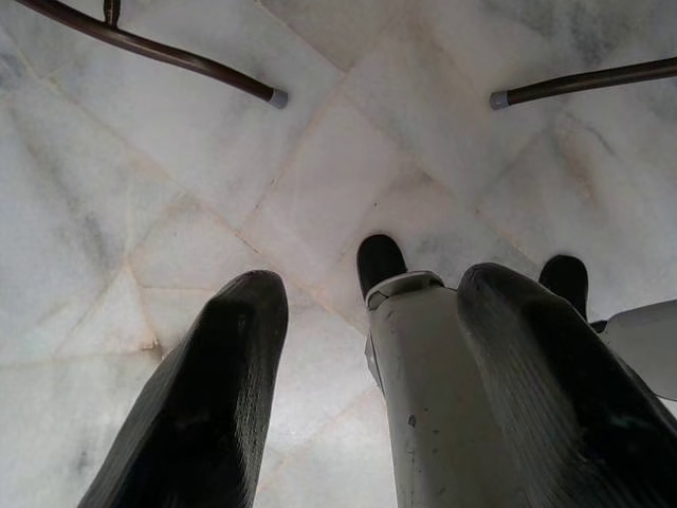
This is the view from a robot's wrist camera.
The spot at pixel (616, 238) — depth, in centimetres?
Approximately 64.2 cm

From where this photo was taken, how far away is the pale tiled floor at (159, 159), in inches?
Approximately 25.7 in

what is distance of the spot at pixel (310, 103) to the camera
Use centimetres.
Approximately 64.2 cm

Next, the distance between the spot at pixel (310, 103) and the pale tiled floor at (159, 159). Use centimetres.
Approximately 24.6 cm

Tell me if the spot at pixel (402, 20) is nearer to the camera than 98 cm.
Yes

